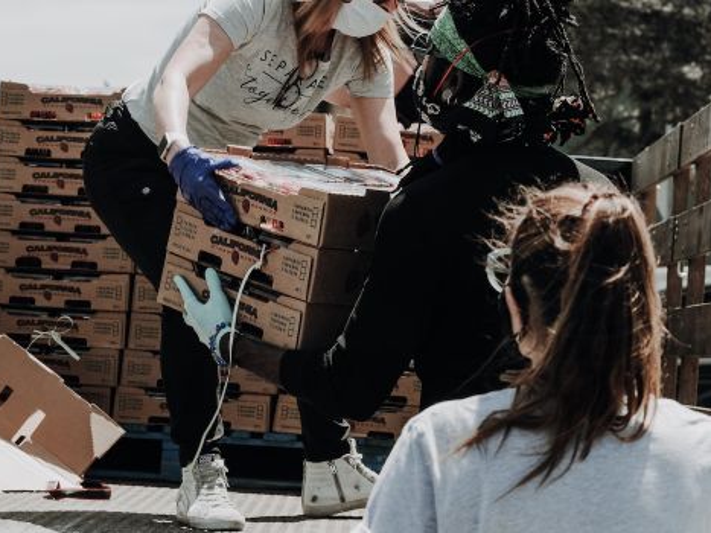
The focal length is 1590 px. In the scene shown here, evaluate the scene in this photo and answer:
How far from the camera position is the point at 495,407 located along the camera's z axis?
2.02m

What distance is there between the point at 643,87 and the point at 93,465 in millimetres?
22860

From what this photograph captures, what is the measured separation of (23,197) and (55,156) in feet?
0.75

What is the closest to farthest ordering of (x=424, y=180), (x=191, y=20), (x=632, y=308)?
(x=632, y=308) < (x=424, y=180) < (x=191, y=20)

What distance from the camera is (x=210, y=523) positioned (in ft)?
14.4

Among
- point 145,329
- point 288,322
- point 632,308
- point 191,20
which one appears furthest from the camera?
point 145,329

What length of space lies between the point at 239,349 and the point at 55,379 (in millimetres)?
2202

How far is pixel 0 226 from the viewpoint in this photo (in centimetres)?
678

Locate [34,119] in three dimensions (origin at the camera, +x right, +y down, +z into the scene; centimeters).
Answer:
(-138, -63, 684)

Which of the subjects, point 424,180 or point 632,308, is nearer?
point 632,308

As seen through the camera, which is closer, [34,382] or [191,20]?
[191,20]

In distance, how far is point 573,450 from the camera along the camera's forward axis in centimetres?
196

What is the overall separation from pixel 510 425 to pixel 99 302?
483 centimetres

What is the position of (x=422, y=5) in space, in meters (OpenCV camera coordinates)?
(0.23, -0.90, 5.52)

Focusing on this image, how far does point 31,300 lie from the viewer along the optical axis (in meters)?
6.71

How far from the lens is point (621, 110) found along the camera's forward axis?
96.8 ft

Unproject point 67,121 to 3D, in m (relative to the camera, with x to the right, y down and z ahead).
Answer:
(-1.24, -0.62, 6.84)

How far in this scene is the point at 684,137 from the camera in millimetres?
5563

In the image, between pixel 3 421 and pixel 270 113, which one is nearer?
pixel 270 113

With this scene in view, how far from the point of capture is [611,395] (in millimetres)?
1994

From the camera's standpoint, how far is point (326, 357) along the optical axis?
10.6 feet

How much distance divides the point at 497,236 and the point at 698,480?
3.49ft

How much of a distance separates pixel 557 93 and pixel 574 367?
4.79 ft
